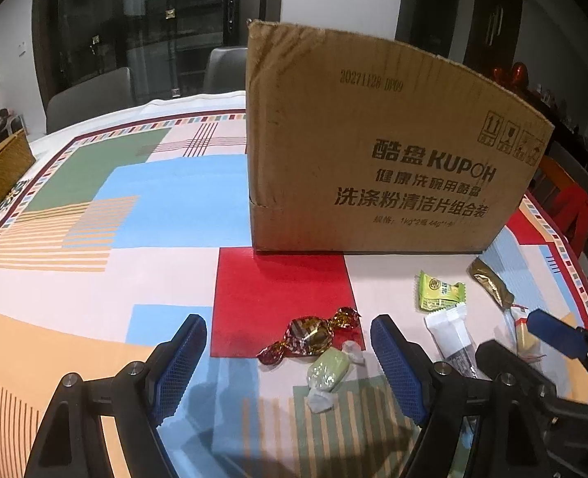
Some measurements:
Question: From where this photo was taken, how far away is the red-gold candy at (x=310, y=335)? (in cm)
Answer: 13.1 centimeters from the camera.

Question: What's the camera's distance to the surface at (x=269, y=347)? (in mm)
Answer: 129 millimeters or so.

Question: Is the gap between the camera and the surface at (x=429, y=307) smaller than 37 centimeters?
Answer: Yes

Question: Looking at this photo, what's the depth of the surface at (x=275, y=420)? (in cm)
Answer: The depth is 11.1 centimeters.

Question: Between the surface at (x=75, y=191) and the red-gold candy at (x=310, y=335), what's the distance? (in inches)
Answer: About 13.3 inches.

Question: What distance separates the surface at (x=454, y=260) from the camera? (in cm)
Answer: Maybe 20.2 centimeters.

